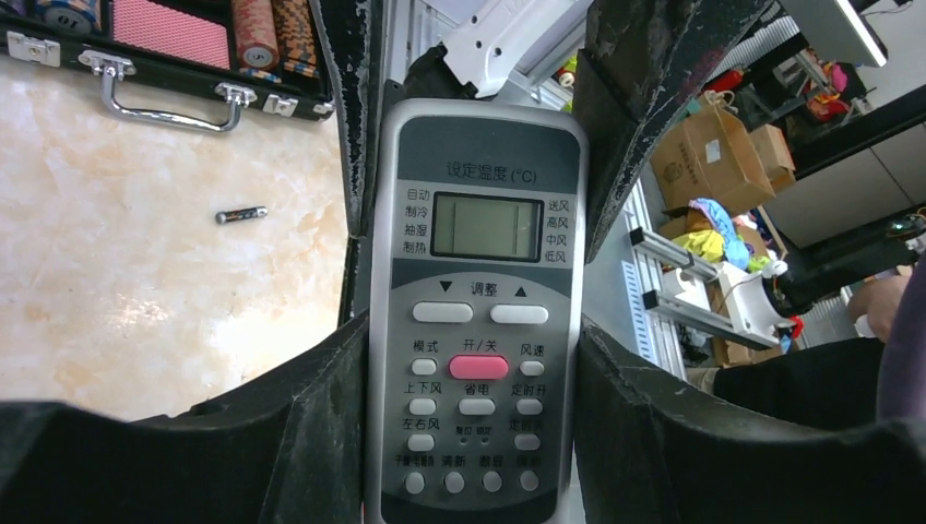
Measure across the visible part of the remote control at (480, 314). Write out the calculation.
Actual span ≈ 5.2 cm
Edges: (370, 310), (579, 318)
Apparent span = √((579 − 370)² + (318 − 310)²) = 209 px
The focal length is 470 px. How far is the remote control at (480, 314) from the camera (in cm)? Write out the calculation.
Distance from the camera = focal length × actual span / apparent span = 470 × 5.2 / 209 = 11.7 cm
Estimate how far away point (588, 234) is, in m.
0.13
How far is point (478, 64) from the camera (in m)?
0.44
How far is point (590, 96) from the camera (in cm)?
12.6
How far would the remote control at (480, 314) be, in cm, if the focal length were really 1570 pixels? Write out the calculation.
Distance from the camera = focal length × actual span / apparent span = 1570 × 5.2 / 209 = 39.1 cm
